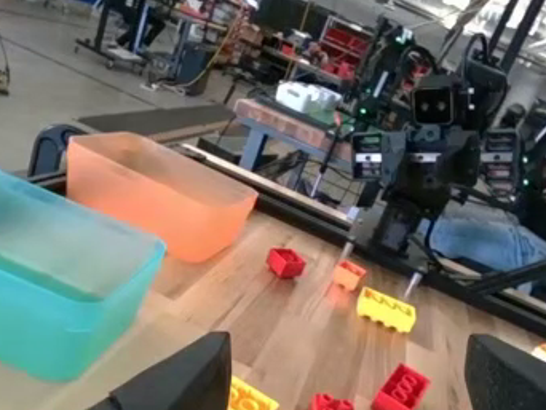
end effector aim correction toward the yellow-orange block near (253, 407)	0.049 m to the left and 0.147 m down
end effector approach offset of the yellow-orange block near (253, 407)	0.194 m
